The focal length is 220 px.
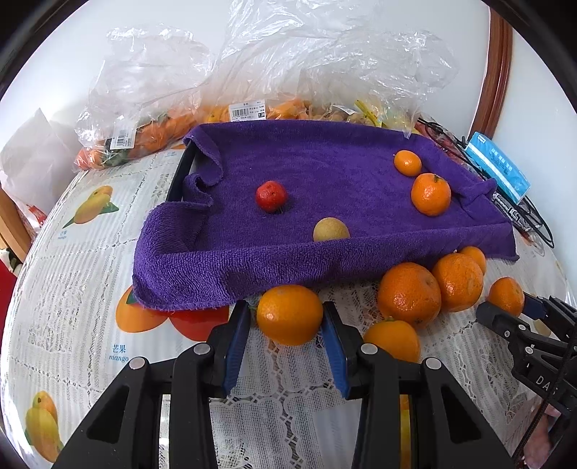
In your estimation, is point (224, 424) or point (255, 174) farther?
point (255, 174)

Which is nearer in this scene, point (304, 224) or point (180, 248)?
point (180, 248)

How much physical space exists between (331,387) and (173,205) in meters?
0.14

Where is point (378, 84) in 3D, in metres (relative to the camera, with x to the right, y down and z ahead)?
(0.125, -0.222, 0.215)

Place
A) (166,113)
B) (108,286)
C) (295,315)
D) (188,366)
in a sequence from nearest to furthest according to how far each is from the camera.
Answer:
(188,366) → (295,315) → (108,286) → (166,113)

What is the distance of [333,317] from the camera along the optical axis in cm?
9.9

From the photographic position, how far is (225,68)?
17.8 centimetres

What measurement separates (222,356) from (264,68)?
312 mm

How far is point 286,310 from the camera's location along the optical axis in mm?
100

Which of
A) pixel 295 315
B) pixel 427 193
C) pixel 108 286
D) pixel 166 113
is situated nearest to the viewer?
pixel 295 315

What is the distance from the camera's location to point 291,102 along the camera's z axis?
0.28 m

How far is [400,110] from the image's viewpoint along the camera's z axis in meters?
0.23

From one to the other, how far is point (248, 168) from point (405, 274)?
176 millimetres

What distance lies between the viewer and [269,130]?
240 mm

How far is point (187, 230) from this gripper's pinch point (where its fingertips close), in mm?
80

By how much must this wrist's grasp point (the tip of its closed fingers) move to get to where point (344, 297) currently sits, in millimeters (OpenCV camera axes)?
(38, -5, 4)

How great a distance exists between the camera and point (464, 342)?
0.364ft

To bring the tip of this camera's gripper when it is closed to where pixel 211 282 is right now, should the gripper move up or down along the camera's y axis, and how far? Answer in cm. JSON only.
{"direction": "up", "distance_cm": 1.9}

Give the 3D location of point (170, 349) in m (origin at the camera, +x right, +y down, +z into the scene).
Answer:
(-0.065, 0.056, 0.105)

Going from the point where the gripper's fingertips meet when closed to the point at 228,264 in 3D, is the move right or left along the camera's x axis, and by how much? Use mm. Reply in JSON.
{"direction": "left", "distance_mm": 26}

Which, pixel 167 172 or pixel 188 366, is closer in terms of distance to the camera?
pixel 188 366

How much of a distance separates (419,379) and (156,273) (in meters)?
0.13

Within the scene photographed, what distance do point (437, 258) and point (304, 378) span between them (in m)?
0.12

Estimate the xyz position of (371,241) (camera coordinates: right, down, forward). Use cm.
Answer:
(4.8, -0.5, 11.6)

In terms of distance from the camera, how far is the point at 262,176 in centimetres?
20.6

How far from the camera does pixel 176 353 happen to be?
10.5 centimetres

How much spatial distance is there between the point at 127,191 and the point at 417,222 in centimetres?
30.2
